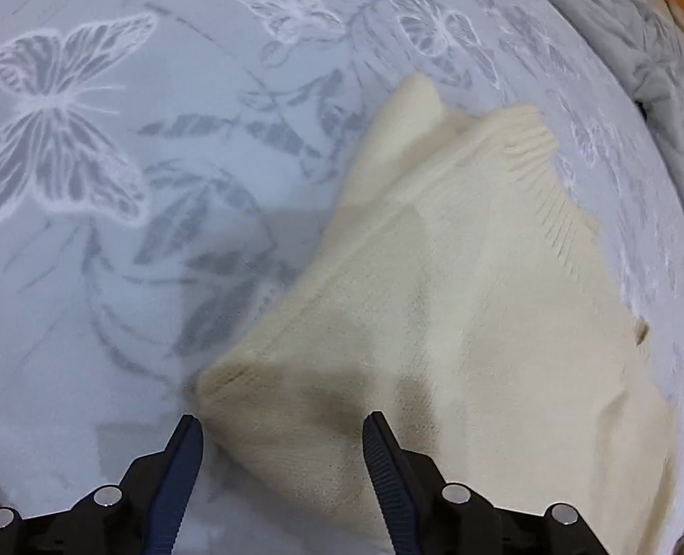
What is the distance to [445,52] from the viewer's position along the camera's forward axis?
26.2 centimetres

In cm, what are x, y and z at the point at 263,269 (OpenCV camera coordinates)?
(-3.1, -0.3, 14.8)

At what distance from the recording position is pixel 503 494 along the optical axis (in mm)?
161

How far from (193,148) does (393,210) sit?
8.5cm

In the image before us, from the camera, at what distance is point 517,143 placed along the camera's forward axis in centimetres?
19.5

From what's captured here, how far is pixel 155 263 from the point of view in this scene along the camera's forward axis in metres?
0.129

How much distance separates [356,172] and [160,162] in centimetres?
8.3

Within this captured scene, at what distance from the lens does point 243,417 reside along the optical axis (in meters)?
0.114

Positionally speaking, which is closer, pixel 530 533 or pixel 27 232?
pixel 530 533

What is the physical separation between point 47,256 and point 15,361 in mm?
41

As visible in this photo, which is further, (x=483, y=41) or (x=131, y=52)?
(x=483, y=41)

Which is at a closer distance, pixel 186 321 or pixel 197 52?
pixel 186 321

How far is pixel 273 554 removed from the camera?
0.401 feet

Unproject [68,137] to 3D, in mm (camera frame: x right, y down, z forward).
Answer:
(-109, -63, 122)

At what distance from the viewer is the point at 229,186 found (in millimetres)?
150

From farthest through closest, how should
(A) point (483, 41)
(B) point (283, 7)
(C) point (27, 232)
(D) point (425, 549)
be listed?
(A) point (483, 41) > (B) point (283, 7) > (C) point (27, 232) > (D) point (425, 549)

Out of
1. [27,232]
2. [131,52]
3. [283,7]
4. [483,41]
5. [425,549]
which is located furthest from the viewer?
[483,41]

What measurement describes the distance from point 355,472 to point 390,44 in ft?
0.832

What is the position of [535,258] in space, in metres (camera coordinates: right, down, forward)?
(0.111, -0.013, 0.201)

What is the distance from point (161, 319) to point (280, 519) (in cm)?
9.0

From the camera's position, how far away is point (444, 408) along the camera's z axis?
14.9 cm

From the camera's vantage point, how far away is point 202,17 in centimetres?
16.7

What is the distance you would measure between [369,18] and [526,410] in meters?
0.266
